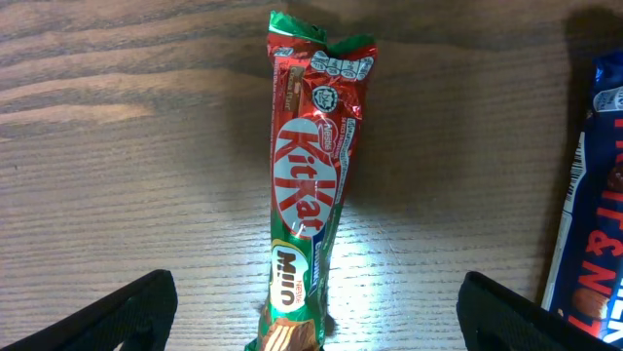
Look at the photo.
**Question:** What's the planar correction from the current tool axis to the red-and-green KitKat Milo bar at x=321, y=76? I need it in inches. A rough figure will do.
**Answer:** 0 inches to the right, 2 inches up.

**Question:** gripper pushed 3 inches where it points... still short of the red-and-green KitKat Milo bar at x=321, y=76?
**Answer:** Nope.

